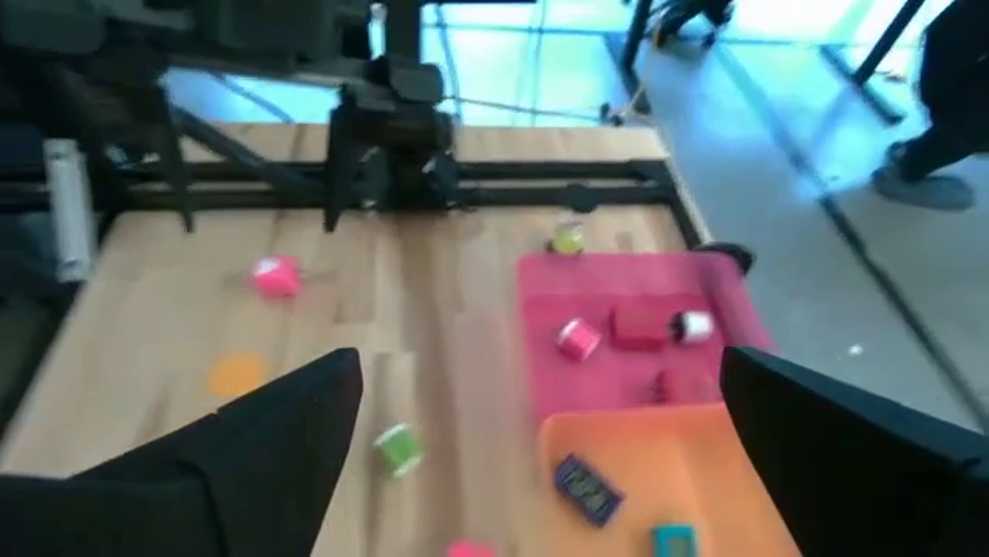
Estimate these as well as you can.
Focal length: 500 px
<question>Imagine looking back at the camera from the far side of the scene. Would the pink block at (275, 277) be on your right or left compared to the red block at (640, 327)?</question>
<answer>Right</answer>
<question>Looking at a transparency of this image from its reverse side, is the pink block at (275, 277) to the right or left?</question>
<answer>Right</answer>
